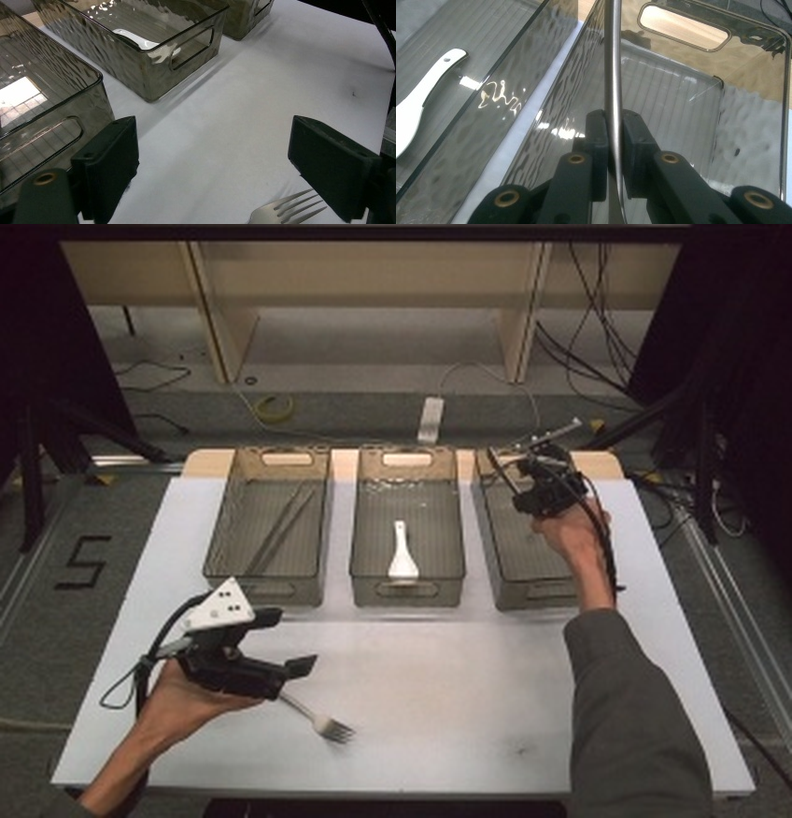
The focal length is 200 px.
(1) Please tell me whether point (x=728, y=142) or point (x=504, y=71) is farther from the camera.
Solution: point (x=728, y=142)
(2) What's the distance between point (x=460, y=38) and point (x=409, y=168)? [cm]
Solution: ~13.9 cm
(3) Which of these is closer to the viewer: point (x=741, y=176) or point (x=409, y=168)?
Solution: point (x=741, y=176)
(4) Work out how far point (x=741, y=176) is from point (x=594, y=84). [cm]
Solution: ~15.0 cm
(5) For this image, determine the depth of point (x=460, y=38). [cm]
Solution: ~22.2 cm
